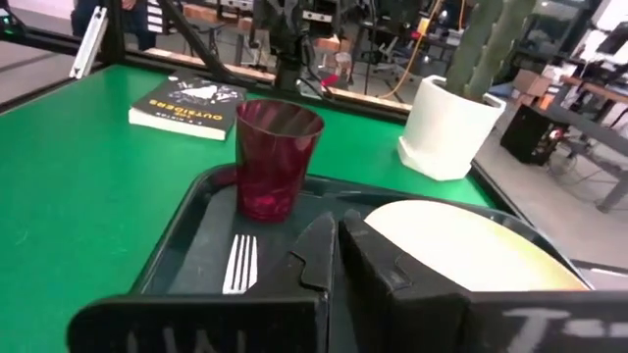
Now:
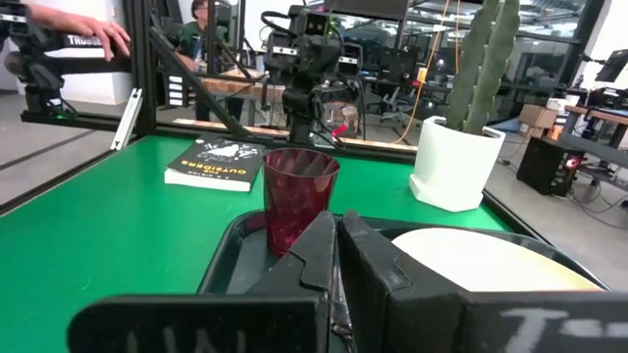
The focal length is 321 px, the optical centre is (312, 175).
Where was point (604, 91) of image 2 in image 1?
[602, 64]
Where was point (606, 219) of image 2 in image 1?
[576, 191]
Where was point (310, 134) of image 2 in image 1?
[297, 81]
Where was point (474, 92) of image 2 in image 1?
[482, 53]
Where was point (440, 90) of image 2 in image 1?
[438, 45]
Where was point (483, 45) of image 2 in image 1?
[501, 0]
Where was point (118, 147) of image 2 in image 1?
[78, 75]
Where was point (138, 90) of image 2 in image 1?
[102, 9]
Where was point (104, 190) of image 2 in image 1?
[56, 126]
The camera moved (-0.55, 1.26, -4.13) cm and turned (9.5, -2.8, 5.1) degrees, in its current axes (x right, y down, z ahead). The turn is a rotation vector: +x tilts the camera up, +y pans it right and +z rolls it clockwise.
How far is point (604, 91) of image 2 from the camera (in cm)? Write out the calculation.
Same point in image 1: (602, 64)
Lens distortion: small
With the camera's turn undone = (602, 64) rotated by (-9.5, 2.8, -5.1) degrees = (607, 92)
Disparity in x = 607 - 604 = 3 px, too small to triangulate
Depth by eye ≈ 334.6 cm
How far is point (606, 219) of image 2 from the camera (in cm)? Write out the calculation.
Same point in image 1: (576, 191)
Lens distortion: small
With the camera's turn undone = (576, 191) rotated by (-9.5, 2.8, -5.1) degrees = (611, 221)
Disparity in x = 611 - 606 = 5 px, too small to triangulate
Depth by eye ≈ 297.9 cm
